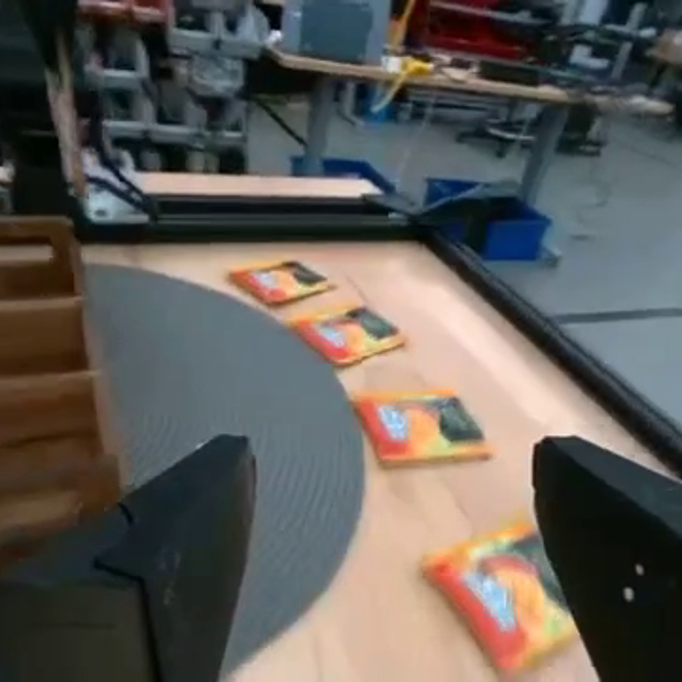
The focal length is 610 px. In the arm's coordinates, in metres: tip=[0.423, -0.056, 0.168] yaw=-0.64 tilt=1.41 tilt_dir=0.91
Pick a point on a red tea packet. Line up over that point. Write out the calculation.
Red tea packet: at (421, 427)
Spot straight below the gripper: below the picture
Error right in the picture ~ 0.066 m
Error up in the picture ~ 0.221 m
Picture right, in the arm's axes = (cos(yaw), sin(yaw)) = (cos(-0.64), sin(-0.64)) = (0.802, -0.597)
Picture up, in the arm's axes = (-sin(yaw), cos(yaw)) = (0.597, 0.802)
Move = error right * picture right + error up * picture up = 0.066 * (0.802, -0.597) + 0.221 * (0.597, 0.802) = (0.185, 0.138) m
Target = tip + move = (0.423, -0.056) + (0.185, 0.138) = (0.608, 0.082) m
Distance to move = sqrt(0.185**2 + 0.138**2) = 0.231 m
Already lined up (within 0.02 m)? 0.231 >= 0.02, so no
